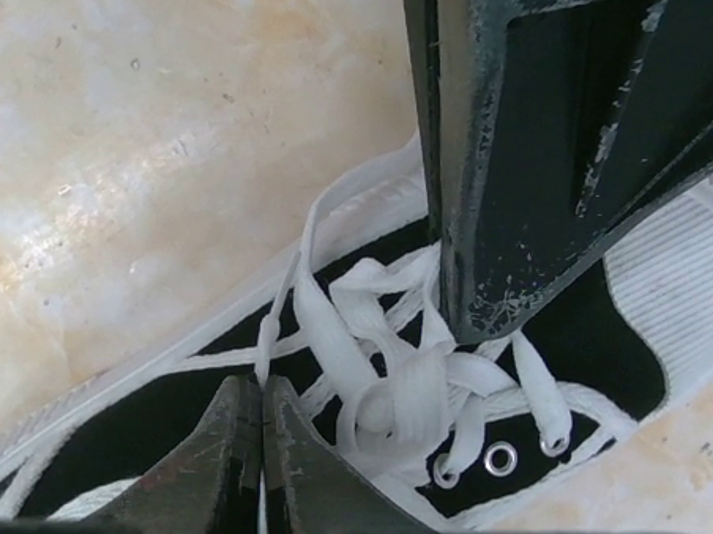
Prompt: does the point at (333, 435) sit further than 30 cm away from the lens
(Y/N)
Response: N

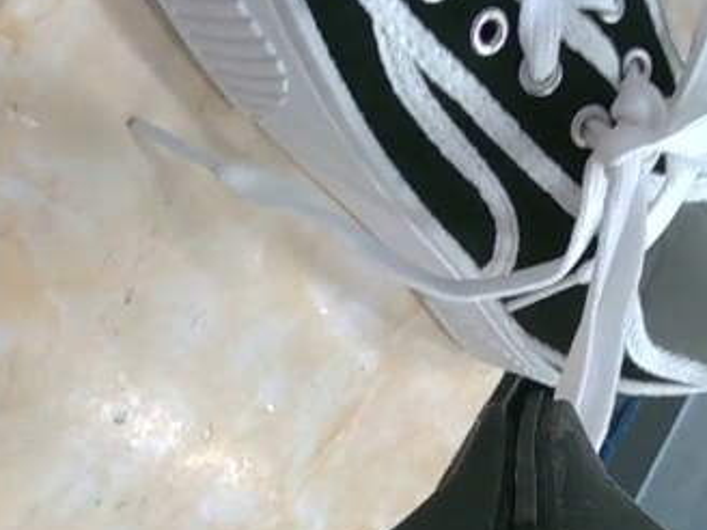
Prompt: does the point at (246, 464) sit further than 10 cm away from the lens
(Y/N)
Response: Y

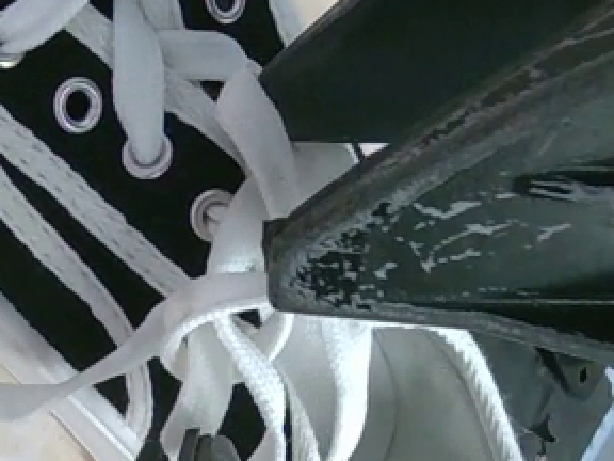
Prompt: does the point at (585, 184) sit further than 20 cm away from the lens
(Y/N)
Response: N

